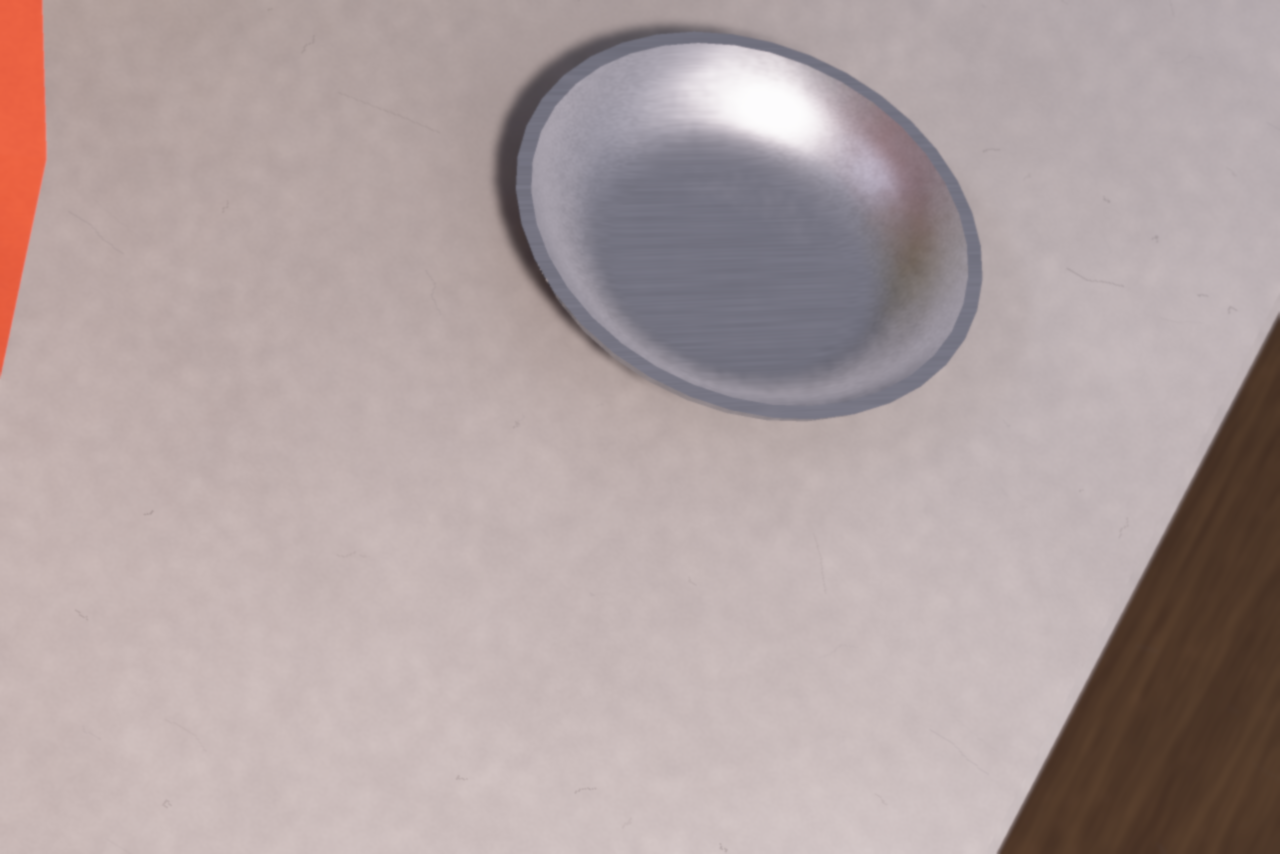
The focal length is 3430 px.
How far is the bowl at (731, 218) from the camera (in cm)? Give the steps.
Physical size ≈ 9.4 cm
Edges: (531, 118), (965, 335)
Apparent size = √((965 − 531)² + (335 − 118)²) = 485 px
Depth = focal length × physical size / apparent size = 3430 × 9.4 / 485 = 66.5 cm
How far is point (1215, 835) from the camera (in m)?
1.781
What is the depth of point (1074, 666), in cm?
64.7
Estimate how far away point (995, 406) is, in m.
0.679
